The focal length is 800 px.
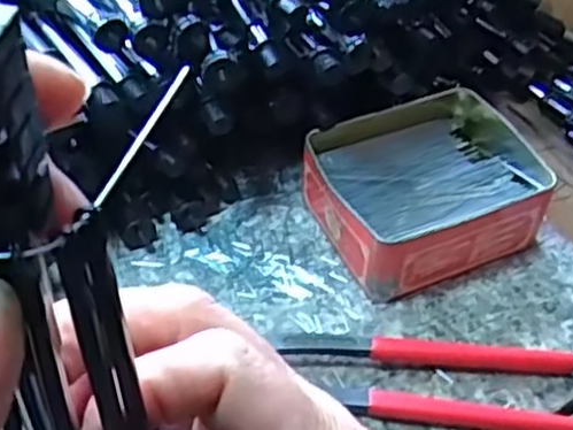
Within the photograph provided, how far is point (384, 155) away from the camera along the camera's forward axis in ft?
1.573

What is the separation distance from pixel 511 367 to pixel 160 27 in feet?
0.822

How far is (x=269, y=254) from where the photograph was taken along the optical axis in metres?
0.458

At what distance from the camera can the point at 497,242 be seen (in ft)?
1.488

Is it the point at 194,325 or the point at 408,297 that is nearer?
the point at 194,325

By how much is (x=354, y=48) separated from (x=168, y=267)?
158mm

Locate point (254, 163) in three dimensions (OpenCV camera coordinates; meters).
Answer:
(-0.020, -0.033, 0.511)

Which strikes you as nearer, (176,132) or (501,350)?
(501,350)

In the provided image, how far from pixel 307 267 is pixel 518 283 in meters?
0.120

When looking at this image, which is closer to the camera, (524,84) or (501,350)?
(501,350)

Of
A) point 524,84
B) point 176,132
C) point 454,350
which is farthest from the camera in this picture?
point 524,84

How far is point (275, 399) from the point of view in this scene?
0.543ft

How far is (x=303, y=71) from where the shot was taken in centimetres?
41.9

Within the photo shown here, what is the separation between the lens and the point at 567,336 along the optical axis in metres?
0.425

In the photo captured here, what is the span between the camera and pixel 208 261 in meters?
0.452

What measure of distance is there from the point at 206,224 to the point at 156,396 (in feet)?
1.032

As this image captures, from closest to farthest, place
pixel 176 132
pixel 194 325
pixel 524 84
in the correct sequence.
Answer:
1. pixel 194 325
2. pixel 176 132
3. pixel 524 84

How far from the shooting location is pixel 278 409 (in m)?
0.165

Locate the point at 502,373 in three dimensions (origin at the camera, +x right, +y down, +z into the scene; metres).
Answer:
(0.111, 0.081, 0.408)

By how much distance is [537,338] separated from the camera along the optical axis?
1.388 ft

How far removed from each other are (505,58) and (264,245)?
241 millimetres

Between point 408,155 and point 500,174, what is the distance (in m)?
0.056

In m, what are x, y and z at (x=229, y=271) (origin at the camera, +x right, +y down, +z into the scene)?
(-0.032, 0.032, 0.448)
